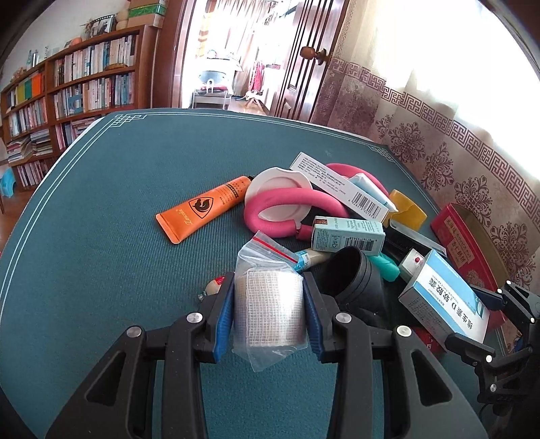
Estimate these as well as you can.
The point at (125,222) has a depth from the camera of 170 mm.
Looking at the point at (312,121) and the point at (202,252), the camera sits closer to the point at (202,252).
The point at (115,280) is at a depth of 131 mm.
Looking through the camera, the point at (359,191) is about 189 mm away.
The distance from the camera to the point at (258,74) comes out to 3260 mm.
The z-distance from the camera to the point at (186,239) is 177 mm.
